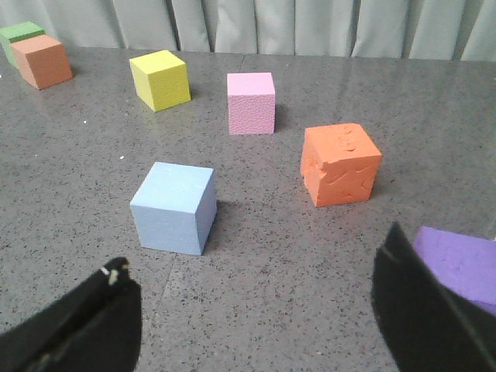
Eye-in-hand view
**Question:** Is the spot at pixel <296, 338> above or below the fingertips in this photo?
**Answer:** below

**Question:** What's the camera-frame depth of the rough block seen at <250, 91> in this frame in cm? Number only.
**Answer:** 48.2

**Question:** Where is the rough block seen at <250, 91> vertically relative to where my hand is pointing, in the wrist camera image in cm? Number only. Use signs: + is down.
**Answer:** -0.4

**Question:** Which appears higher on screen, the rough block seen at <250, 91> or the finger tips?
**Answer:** the rough block seen at <250, 91>

